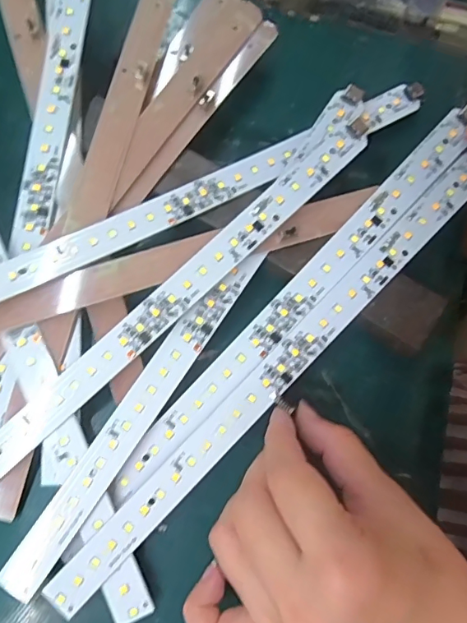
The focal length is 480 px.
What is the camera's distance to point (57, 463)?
0.207 meters

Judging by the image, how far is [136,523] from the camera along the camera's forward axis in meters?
0.203

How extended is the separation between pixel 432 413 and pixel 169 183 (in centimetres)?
17.7

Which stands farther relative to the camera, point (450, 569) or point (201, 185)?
point (201, 185)

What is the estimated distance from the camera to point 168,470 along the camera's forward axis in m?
0.211

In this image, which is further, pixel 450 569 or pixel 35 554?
pixel 35 554

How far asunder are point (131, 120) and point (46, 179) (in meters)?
0.052

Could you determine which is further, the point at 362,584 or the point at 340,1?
the point at 340,1

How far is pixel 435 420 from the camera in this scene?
0.242 meters

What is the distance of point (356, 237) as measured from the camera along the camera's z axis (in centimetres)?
24.2

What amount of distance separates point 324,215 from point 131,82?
0.392 feet

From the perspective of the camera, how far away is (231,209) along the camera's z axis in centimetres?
24.8

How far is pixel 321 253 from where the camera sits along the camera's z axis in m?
0.240

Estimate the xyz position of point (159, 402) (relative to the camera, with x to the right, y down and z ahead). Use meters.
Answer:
(-0.035, 0.043, 0.219)

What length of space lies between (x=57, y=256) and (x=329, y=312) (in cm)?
13.2

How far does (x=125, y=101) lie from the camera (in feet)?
0.822

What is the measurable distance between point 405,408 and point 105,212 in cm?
17.7

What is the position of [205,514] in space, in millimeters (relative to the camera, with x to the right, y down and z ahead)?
(-14, 96, 217)

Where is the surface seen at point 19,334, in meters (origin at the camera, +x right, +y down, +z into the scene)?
(-0.100, 0.011, 0.217)

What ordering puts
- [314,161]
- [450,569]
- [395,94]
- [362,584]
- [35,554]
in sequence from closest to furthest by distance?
1. [362,584]
2. [450,569]
3. [35,554]
4. [314,161]
5. [395,94]

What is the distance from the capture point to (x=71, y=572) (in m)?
0.193

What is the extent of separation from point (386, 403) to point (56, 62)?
23.7cm

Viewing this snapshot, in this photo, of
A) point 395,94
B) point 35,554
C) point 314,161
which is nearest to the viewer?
point 35,554
